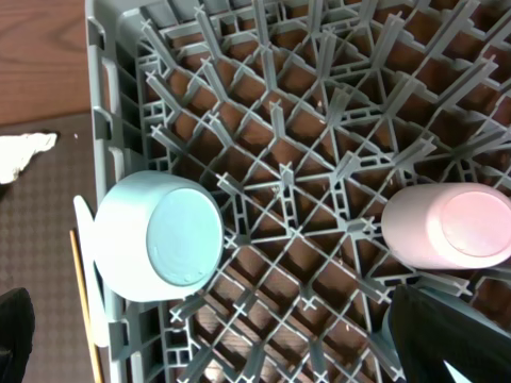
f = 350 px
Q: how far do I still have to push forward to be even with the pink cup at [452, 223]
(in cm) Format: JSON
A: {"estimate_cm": 13.0}
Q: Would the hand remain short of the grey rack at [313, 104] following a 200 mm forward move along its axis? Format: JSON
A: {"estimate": true}
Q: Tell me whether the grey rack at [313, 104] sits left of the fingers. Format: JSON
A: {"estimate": false}
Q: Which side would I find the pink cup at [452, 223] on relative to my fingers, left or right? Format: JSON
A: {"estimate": "right"}
